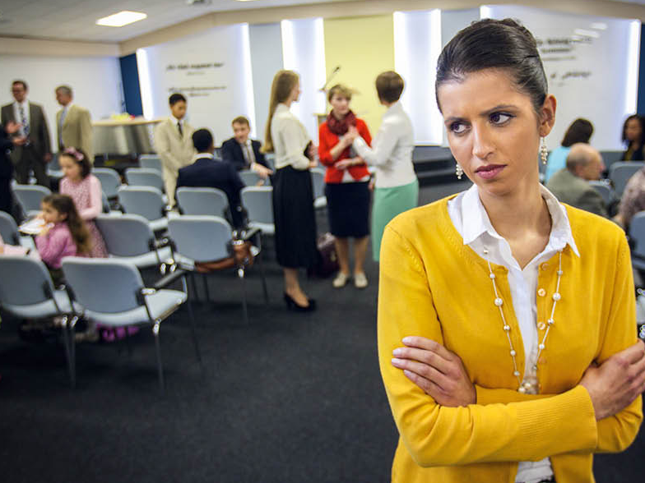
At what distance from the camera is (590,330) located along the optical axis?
0.93 metres

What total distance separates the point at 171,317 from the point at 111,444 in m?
1.62

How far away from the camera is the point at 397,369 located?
3.06ft

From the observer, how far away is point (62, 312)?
3398mm

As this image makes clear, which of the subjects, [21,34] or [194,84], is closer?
[21,34]

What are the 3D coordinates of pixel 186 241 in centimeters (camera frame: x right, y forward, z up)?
(-95, 405, 0)

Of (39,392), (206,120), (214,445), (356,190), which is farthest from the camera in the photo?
(206,120)

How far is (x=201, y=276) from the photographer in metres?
5.39

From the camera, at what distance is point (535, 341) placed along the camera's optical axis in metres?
0.93

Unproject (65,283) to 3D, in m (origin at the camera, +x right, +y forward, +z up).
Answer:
(-1.47, 3.36, -0.24)

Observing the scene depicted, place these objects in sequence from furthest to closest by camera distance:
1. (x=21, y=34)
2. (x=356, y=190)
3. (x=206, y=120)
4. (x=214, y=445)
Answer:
(x=206, y=120)
(x=21, y=34)
(x=356, y=190)
(x=214, y=445)

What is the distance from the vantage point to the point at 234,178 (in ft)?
16.5

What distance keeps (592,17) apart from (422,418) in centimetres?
1087

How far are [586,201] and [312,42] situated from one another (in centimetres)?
918

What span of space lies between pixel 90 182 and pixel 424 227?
3.86 m

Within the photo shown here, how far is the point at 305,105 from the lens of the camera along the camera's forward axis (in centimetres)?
1172

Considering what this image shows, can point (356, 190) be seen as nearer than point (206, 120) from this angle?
Yes

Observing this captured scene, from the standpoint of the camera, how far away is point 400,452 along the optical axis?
1.13m

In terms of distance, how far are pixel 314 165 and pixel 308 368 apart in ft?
5.07

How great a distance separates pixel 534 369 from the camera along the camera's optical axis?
3.08 feet

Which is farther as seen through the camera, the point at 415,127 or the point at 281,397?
the point at 415,127

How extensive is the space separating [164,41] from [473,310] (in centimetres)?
1290

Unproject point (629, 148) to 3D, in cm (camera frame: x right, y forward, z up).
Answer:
(318, 562, 97)
